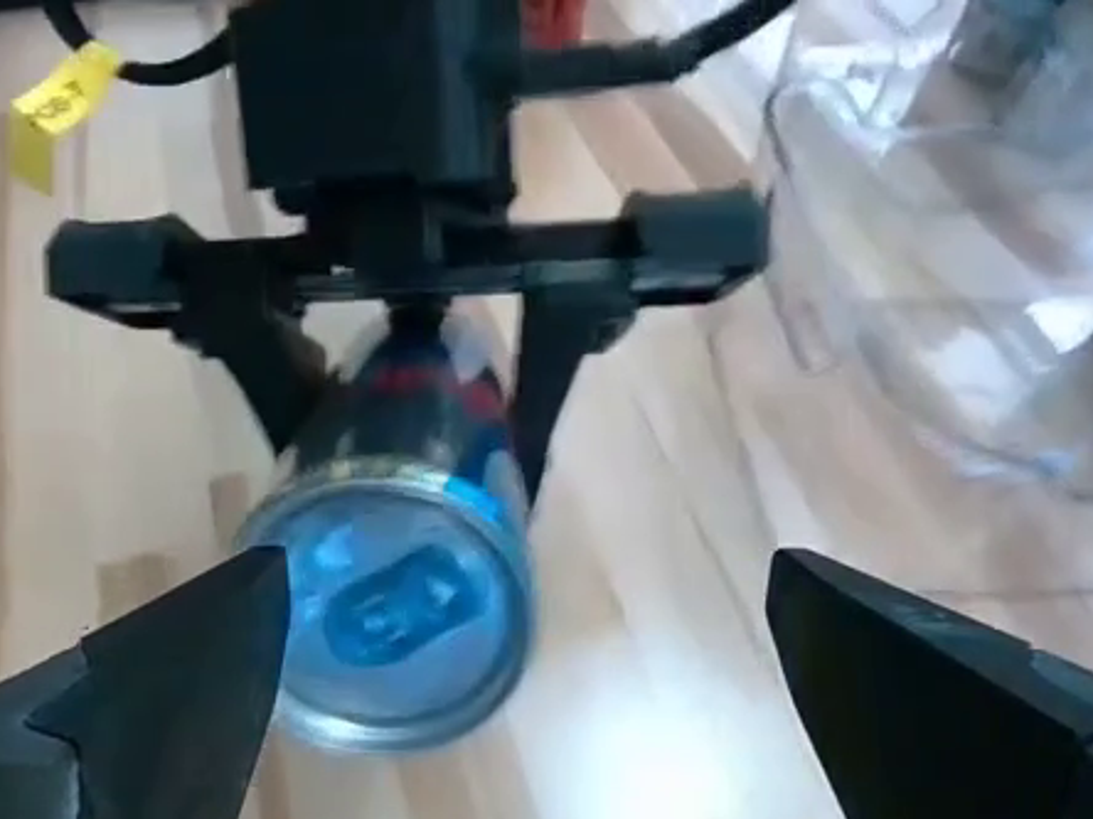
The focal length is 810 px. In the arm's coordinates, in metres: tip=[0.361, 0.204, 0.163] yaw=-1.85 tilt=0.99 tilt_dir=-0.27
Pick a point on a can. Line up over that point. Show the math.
Can: at (397, 507)
Going straight down, the gripper lands at: (520, 652)
Offset right in the picture ≈ -0.019 m
Offset up in the picture ≈ 0.016 m
Picture right, in the arm's axes = (cos(yaw), sin(yaw)) = (cos(-1.85), sin(-1.85)) = (-0.276, -0.961)
Picture up, in the arm's axes = (-sin(yaw), cos(yaw)) = (0.961, -0.276)
Move = offset right · picture right + offset up · picture up = -0.019 · (-0.276, -0.961) + 0.016 · (0.961, -0.276) = (0.021, 0.014) m
Target = tip + move = (0.361, 0.204) + (0.021, 0.014) = (0.382, 0.218) m
Length of the move = √(0.021² + 0.014²) = 0.025 m
Lined up before moving (within 0.02 m)? 0.025 ≥ 0.02, so no
